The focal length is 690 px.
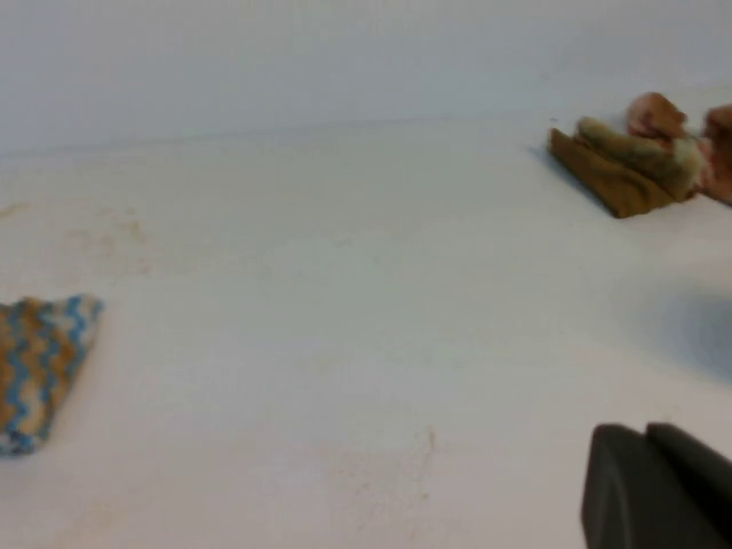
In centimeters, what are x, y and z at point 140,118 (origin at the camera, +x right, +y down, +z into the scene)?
(-17.6, -13.3, 56.4)

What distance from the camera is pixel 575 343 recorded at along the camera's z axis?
0.361m

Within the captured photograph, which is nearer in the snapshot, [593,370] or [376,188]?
[593,370]

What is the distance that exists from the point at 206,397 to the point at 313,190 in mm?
194

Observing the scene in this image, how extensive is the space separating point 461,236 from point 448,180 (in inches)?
2.65

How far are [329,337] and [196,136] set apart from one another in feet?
0.895

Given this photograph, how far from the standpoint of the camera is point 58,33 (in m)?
0.521

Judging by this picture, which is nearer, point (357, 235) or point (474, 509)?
point (474, 509)

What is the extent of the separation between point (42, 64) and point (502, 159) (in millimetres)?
357

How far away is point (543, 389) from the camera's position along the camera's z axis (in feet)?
1.112

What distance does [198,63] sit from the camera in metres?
0.538

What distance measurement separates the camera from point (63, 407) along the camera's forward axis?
0.348 metres

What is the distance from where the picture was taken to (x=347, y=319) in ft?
1.259

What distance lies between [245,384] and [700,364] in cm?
22.8

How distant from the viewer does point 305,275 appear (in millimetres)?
417

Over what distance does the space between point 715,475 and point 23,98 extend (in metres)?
0.579

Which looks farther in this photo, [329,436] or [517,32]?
[517,32]

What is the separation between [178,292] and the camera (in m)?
0.413

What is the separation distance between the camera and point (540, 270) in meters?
0.406

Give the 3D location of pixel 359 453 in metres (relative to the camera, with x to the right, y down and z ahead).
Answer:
(0.001, 0.078, 0.315)

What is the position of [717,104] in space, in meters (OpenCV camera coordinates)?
(0.283, -0.140, 0.547)
